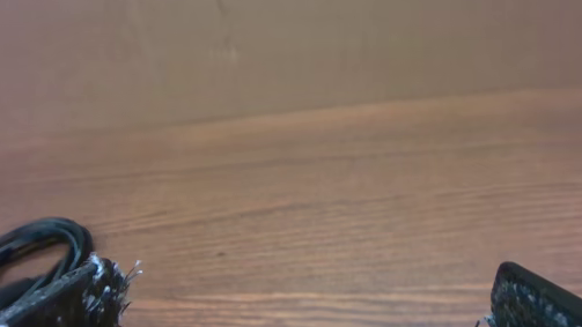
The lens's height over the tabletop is 25 cm.
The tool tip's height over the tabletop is 17 cm.
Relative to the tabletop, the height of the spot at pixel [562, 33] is 8 cm.
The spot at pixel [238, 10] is 17 cm above the tabletop.
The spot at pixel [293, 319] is 0 cm above the tabletop.
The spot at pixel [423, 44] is 9 cm above the tabletop.
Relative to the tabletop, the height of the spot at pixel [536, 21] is 10 cm.
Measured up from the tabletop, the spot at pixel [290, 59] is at 9 cm.
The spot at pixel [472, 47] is 7 cm above the tabletop.
